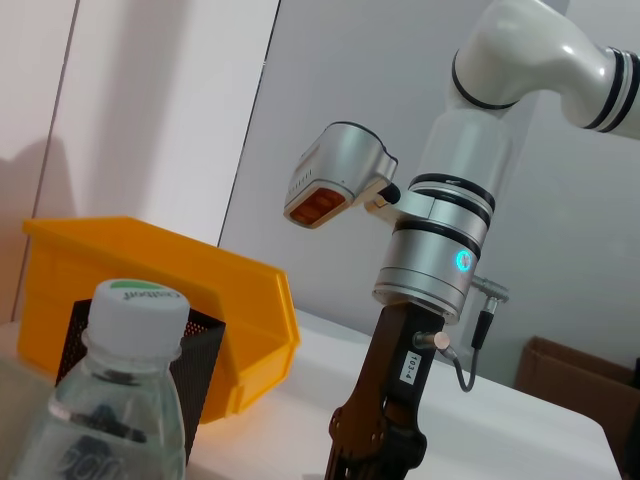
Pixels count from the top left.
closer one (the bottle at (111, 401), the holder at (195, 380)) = bottle
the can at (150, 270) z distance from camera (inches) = 18
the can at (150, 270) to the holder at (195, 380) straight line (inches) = 4
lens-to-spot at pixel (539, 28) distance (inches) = 17
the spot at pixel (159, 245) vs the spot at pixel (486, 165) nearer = spot at pixel (486, 165)
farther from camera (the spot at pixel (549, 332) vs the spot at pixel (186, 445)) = spot at pixel (549, 332)
